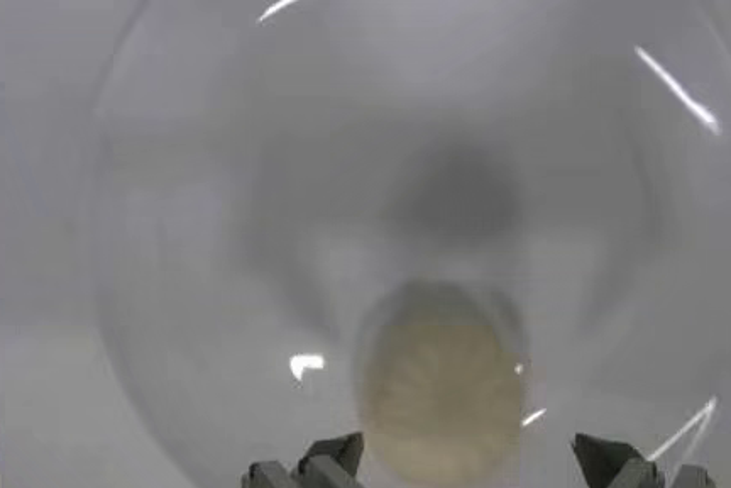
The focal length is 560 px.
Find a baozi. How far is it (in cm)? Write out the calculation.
Position in the image: (442, 382)
Edge pixels: (359, 394), (523, 394)
Apparent size = 523 - 359 = 164 px
True size ≈ 8.2 cm
Distance = focal length × true size / apparent size = 560 × 8.2 / 164 = 28.0 cm
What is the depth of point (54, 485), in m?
0.261
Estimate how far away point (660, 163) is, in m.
0.269
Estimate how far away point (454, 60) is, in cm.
24.7
